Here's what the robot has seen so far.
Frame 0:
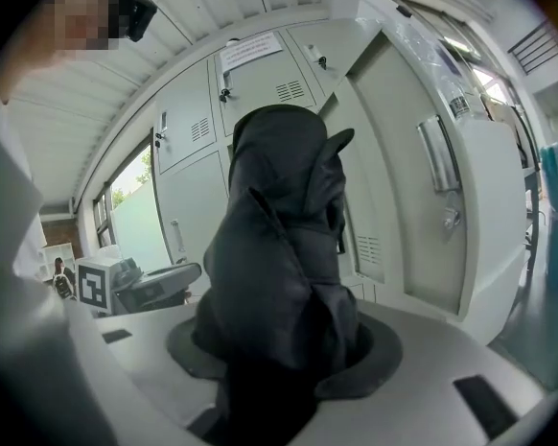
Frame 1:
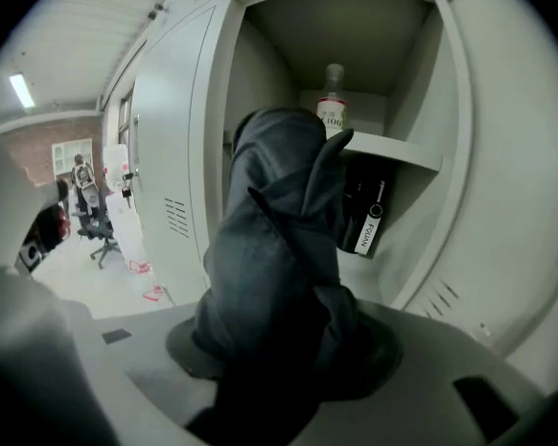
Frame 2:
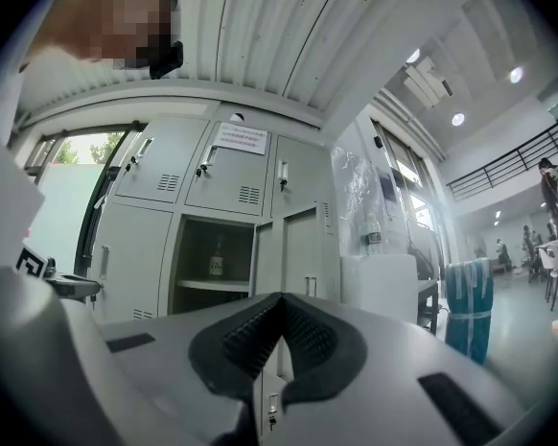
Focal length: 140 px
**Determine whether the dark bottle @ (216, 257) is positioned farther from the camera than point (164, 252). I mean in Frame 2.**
yes

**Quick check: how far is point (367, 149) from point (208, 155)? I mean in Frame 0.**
40.2 cm

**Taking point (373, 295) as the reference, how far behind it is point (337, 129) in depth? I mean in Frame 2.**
89.1 cm

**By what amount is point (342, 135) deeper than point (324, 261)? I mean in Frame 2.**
133.8 cm

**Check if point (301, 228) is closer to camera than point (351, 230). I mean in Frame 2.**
yes

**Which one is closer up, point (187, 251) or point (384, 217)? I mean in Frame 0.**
point (384, 217)

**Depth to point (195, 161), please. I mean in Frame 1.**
16.1 cm

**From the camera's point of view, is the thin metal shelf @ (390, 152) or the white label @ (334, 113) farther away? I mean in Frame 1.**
the white label

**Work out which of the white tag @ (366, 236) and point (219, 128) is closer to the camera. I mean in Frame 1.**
point (219, 128)

